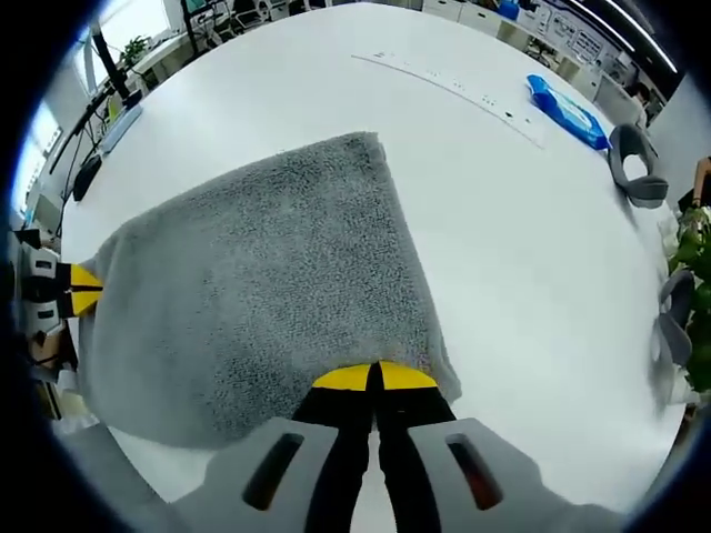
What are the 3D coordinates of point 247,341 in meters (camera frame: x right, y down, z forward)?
(-0.066, 0.045, 0.111)

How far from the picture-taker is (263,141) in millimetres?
176

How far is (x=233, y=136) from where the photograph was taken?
0.179m

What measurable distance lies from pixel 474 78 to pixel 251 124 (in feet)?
1.033

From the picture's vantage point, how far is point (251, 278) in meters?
0.123

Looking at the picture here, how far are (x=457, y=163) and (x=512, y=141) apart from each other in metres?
0.098

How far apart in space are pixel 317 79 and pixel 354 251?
0.235 m

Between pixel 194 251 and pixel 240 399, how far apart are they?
0.323 ft

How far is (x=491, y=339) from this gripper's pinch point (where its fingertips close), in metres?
0.069

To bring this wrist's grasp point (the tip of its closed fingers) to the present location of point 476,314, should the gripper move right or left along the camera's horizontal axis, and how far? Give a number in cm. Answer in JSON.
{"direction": "right", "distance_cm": 5.7}

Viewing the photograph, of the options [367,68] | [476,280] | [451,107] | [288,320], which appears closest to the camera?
[288,320]

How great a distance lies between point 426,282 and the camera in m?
0.130

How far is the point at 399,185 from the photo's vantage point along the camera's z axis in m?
0.164

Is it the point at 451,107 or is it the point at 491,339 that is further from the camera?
the point at 451,107

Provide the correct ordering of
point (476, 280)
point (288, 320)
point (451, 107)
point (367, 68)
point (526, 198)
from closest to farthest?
1. point (288, 320)
2. point (476, 280)
3. point (526, 198)
4. point (451, 107)
5. point (367, 68)

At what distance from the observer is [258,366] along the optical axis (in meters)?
0.107

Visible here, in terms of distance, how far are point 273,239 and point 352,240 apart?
0.047 metres

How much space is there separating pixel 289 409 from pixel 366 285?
0.081 meters

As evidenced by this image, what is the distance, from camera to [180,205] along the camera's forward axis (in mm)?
139

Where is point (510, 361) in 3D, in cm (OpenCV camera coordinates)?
(9.5, 6.8, 12.5)

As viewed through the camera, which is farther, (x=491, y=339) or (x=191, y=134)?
(x=191, y=134)

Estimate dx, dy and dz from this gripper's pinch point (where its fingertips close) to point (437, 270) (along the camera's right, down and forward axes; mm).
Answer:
(32, -48, 16)

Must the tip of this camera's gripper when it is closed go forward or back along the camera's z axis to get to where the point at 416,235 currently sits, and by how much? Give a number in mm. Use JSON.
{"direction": "forward", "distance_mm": 23}

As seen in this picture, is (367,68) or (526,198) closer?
(526,198)

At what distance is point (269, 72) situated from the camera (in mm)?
227

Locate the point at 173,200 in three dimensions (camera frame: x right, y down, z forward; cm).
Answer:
(-16.9, -5.1, 14.7)

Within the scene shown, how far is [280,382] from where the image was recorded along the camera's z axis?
106mm
